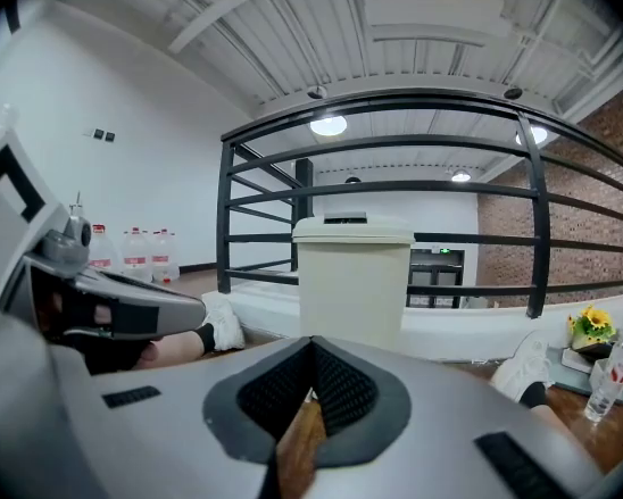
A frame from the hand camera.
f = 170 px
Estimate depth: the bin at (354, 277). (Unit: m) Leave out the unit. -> 0.256
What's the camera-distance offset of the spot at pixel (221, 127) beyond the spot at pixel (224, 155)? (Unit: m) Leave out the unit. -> 1.370
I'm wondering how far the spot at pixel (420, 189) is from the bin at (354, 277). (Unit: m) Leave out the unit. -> 0.483
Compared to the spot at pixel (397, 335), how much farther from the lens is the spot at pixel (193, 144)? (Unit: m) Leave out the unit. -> 1.551
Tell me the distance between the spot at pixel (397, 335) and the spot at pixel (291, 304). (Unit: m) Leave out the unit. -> 0.548
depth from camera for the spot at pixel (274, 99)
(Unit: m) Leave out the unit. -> 2.821
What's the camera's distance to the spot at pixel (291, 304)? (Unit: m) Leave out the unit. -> 0.745
